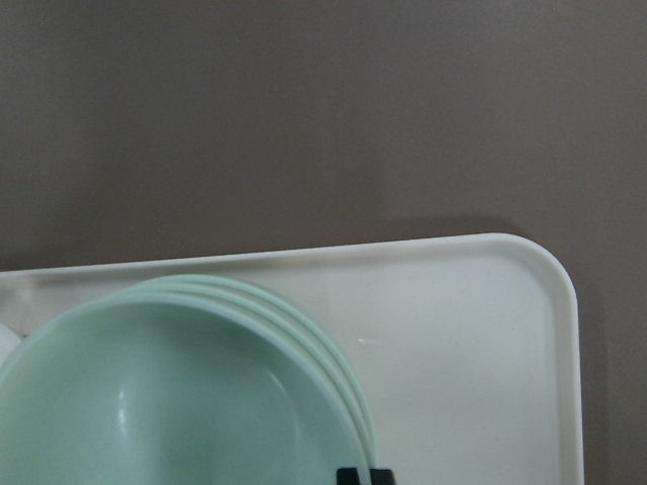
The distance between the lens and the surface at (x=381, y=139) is 0.213 m.
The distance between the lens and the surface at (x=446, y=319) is 0.215 m.
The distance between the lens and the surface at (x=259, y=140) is 0.221 m.
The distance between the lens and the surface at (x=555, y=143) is 0.203 m.
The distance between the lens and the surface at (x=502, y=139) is 0.206 m.
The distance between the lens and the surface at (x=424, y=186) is 0.213 m.
